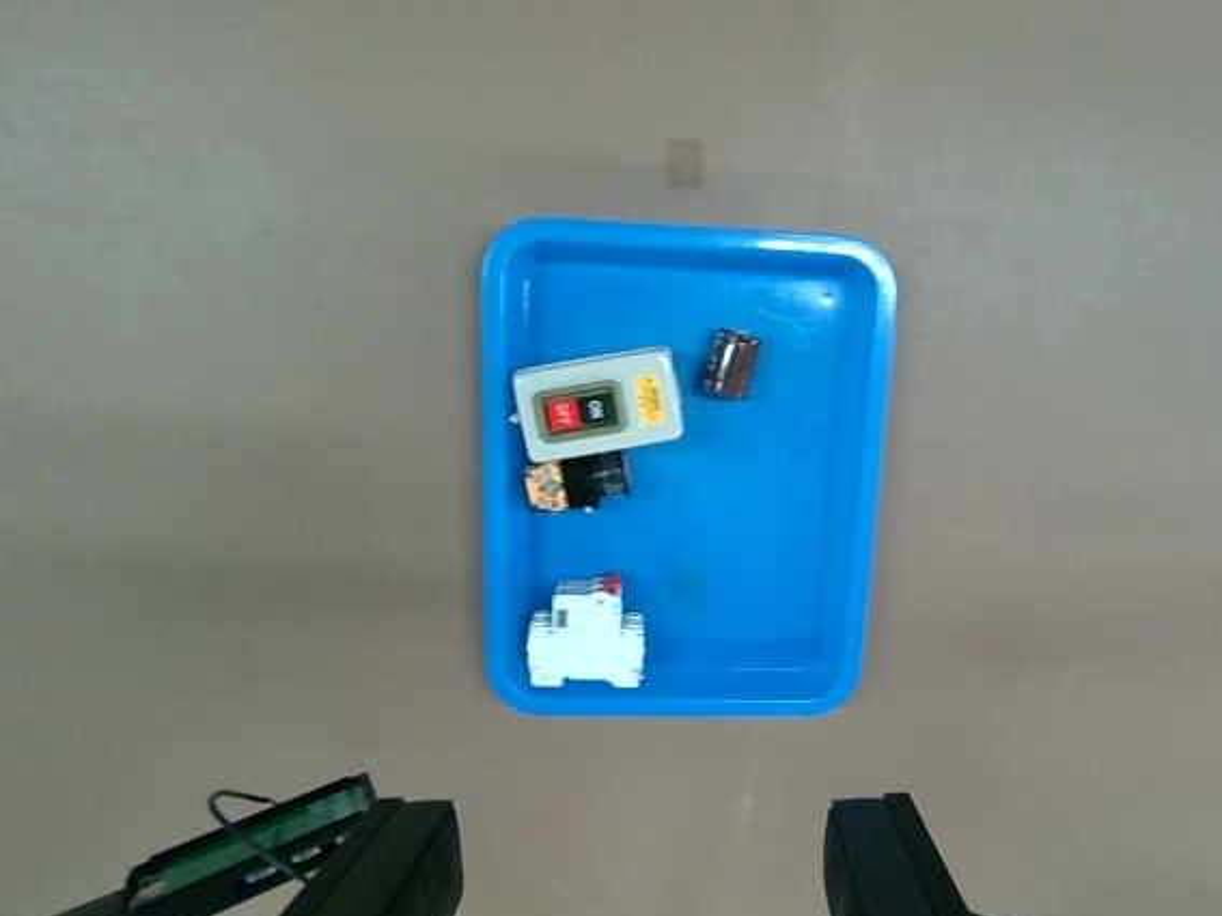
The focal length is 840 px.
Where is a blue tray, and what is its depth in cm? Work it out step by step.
Position in the image: (740, 539)
Edge pixels: (677, 713), (691, 226)
Apparent size = sqrt((691 - 677)**2 + (713 - 226)**2) = 487 px
Real size ~ 33.1 cm
Depth = focal length * real size / apparent size = 840 * 33.1 / 487 = 57.1 cm
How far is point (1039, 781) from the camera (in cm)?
66.8
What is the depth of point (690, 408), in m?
0.575
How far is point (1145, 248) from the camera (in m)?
0.572
